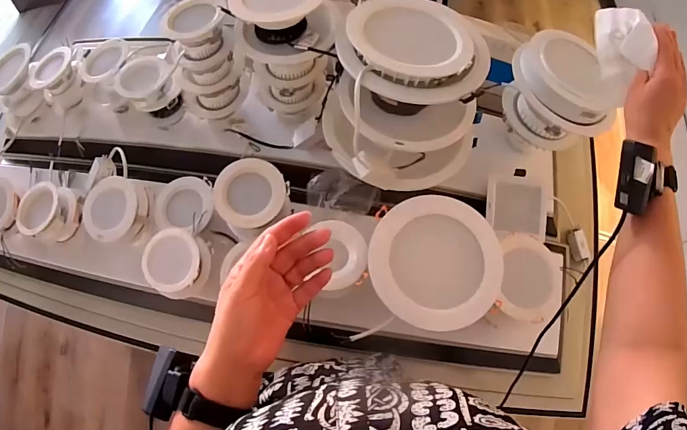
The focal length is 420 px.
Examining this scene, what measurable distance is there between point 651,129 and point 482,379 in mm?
438

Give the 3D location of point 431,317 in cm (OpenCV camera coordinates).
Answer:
(10.2, 12.0, 46.9)

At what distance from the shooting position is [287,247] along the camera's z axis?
1.253 ft

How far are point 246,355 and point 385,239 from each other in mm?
231

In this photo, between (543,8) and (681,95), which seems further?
(543,8)

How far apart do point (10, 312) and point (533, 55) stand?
5.757 feet

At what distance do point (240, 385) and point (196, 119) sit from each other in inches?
18.22

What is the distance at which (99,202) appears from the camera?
505mm

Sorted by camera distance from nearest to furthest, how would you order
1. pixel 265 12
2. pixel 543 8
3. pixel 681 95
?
pixel 681 95 → pixel 265 12 → pixel 543 8

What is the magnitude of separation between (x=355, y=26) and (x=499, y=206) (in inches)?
14.13

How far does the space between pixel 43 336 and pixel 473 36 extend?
1.59 m

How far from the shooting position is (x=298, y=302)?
390mm

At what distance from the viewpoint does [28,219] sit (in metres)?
0.47

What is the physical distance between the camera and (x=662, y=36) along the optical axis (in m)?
0.31

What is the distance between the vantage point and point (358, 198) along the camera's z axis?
62.6cm

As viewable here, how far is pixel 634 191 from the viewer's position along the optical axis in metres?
0.32

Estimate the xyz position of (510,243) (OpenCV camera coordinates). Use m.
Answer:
(0.231, 0.036, 0.542)

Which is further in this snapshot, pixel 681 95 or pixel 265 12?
pixel 265 12

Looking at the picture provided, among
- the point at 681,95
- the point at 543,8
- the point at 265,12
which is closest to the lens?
the point at 681,95

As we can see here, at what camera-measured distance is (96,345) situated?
3.961ft

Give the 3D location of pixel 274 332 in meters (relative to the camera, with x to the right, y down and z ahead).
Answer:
(-0.064, 0.104, 0.362)

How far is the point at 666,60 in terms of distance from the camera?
0.31m
